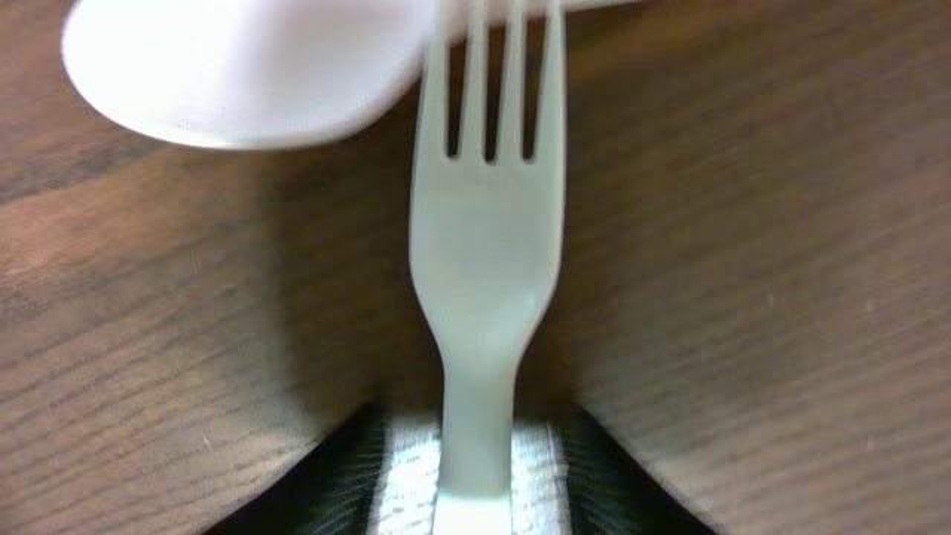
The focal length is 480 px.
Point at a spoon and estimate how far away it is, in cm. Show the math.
Pixel: (239, 75)
Edge pixels: (69, 75), (418, 75)
Span in the image = 418 - 69 = 349 px
Actual span: about 5.8 cm
Distance from the camera = focal length * actual span / span in the image = 480 * 5.8 / 349 = 8.0 cm
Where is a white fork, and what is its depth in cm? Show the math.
Pixel: (486, 220)
Edge pixels: (412, 267), (557, 267)
Span in the image = 557 - 412 = 145 px
Actual span: about 2.5 cm
Distance from the camera = focal length * actual span / span in the image = 480 * 2.5 / 145 = 8.3 cm
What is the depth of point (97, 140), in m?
0.085
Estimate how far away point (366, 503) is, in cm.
9.1
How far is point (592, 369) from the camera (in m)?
0.095
